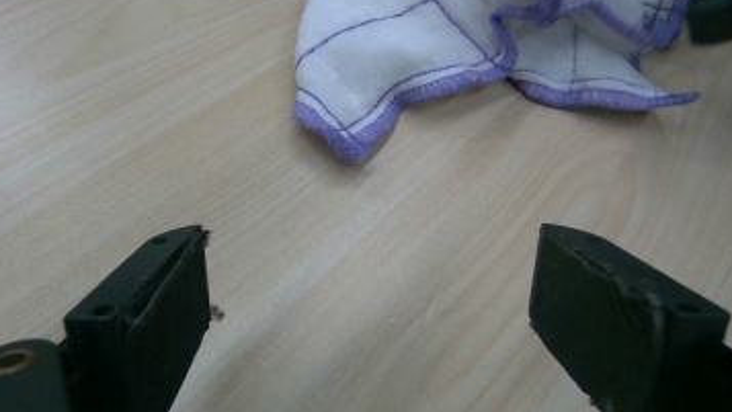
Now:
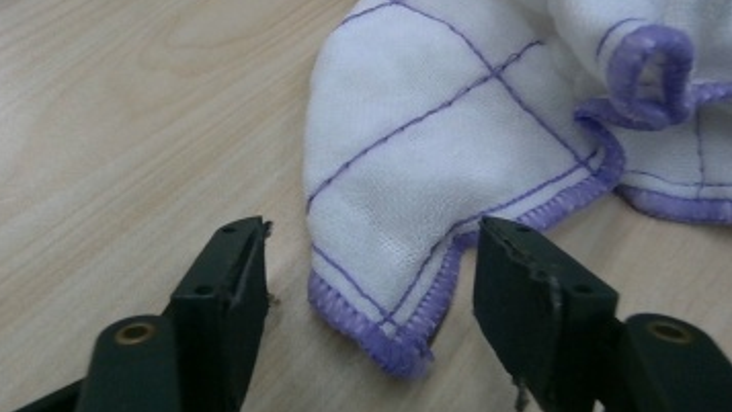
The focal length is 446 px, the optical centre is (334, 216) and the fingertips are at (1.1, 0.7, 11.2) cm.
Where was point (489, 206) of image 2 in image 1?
[418, 71]
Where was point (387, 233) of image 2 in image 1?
[349, 86]
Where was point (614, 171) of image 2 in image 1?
[509, 62]
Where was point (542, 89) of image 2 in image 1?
[465, 9]
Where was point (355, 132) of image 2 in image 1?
[333, 22]
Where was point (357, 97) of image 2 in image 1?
[337, 4]
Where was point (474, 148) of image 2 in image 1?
[412, 36]
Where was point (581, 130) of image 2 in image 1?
[491, 34]
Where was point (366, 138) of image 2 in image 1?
[340, 26]
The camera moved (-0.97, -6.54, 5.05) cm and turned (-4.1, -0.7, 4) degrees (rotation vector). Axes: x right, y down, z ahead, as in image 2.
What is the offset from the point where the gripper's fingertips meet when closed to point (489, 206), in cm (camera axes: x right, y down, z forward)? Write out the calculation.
Same point in image 1: (418, 71)
Lens distortion: small
Without the rotation = (418, 71) rotated by (4.1, 0.7, -4) degrees = (414, 29)
Shift in y = 29 - 206 = -177 px
Pixels from centre = 29 - 216 = -187 px
Depth = (focal length · move down - pixels from centre · move ahead) / shift = (446 · (-6.54) - (-187) · 5.05) / (-177) = (-2916.84 - (-944.35)) / (-177) = -1972.49 / (-177) = 11.1 cm
Right of the camera = (x - centre x) · depth / focal length = (489 - 334) · 11.1 / 446 = 3.9 cm
Down from the camera = (y - centre y) · depth / focal length = (206 - 216) · 11.1 / 446 = -0.2 cm
Offset = (right, down, depth) - fingertips = (3.9, -0.2, 11.1) - (1.1, 0.7, 11.2) = (2.8, -0.9, -0.1) cm
Between the fingers? maybe
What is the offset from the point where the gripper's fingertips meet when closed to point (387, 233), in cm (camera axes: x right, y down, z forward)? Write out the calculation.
Same point in image 1: (349, 86)
Lens distortion: small
Without the rotation = (349, 86) rotated by (4.1, 0.7, -4) degrees = (344, 50)
Shift in y = 50 - 233 = -183 px
Pixels from centre = 50 - 216 = -166 px
Depth = (focal length · move down - pixels from centre · move ahead) / shift = (446 · (-6.54) - (-166) · 5.05) / (-183) = (-2916.84 - (-838.3)) / (-183) = -2078.54 / (-183) = 11.4 cm
Right of the camera = (x - centre x) · depth / focal length = (387 - 334) · 11.4 / 446 = 1.4 cm
Down from the camera = (y - centre y) · depth / focal length = (233 - 216) · 11.4 / 446 = 0.4 cm
Offset = (right, down, depth) - fingertips = (1.4, 0.4, 11.4) - (1.1, 0.7, 11.2) = (0.3, -0.3, 0.2) cm
Between the fingers? yes
